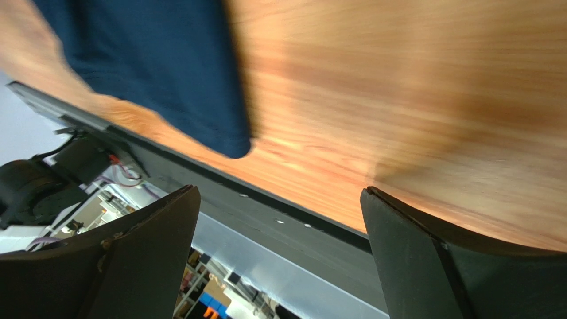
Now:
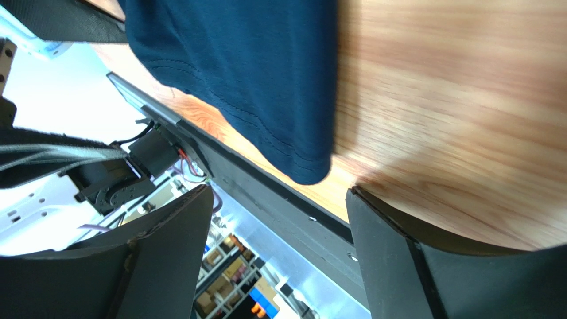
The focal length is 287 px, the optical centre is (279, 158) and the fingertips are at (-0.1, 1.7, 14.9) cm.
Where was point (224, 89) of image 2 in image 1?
[157, 94]
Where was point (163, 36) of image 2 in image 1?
[95, 52]
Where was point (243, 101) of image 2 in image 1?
[174, 102]
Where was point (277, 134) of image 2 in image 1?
[206, 123]
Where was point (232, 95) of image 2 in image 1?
[164, 98]
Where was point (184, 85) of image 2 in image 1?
[119, 93]
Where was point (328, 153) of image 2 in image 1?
[247, 135]
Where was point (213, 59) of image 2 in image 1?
[145, 70]
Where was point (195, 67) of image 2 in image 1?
[128, 77]
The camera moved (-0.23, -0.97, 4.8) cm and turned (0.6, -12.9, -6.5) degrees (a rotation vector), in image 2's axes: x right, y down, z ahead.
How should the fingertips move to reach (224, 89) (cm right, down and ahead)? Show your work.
Match in image 1: (157, 94)
Lens distortion: small, but there's too little parallax to triangulate reliably
Depth by eye: about 15.1 cm
Right of the camera = (x - centre x) * depth / focal length = (224 - 279) * 15.1 / 287 = -2.9 cm
Down from the camera = (y - centre y) * depth / focal length = (89 - 158) * 15.1 / 287 = -3.6 cm
From the fingertips = (right, down, depth) - fingertips = (-2.9, -3.6, 15.1) - (-0.1, 1.7, 14.9) = (-2.8, -5.3, 0.2) cm
Would the fingertips close on that exact spot? no
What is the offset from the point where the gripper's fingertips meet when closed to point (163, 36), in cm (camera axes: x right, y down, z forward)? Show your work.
Match in image 1: (95, 52)
Lens distortion: small
Corrected for the turn = (95, 52) rotated by (-0.6, 12.9, 6.5) degrees = (187, 51)
Shift in x = 187 - 163 = 24 px
Pixels from centre = 187 - 279 = -92 px
Depth = (focal length * move right - pixels from centre * move ahead) / shift = (287 * (-0.23) - (-92) * 4.8) / 24 = (-66.01 - (-441.6)) / 24 = 375.59 / 24 = 15.6 cm
Right of the camera: about -6.5 cm
Down from the camera: about -6.7 cm
From the fingertips = (right, down, depth) - fingertips = (-6.5, -6.7, 15.6) - (-0.1, 1.7, 14.9) = (-6.4, -8.4, 0.7) cm
Would the fingertips close on that exact spot? no
